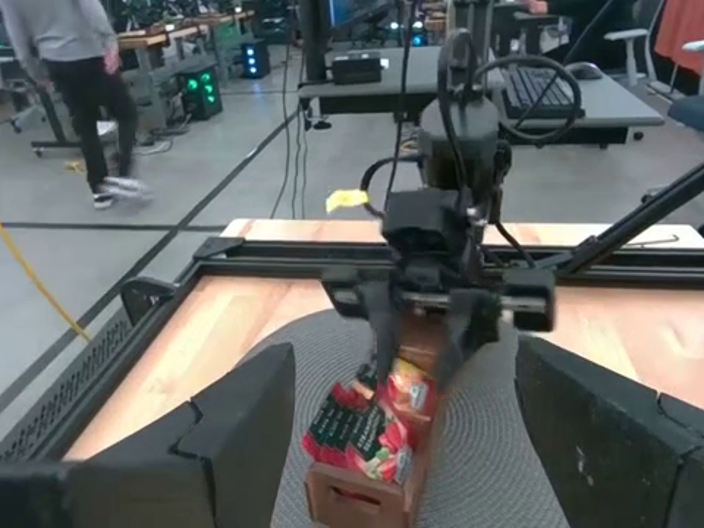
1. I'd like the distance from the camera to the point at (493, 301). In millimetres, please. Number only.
332
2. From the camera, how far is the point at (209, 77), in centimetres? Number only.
489.8
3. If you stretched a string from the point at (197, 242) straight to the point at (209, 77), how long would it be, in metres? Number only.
2.900
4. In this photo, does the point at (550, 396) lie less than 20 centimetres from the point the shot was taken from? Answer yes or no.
Yes
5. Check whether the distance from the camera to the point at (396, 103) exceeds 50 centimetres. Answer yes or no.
Yes
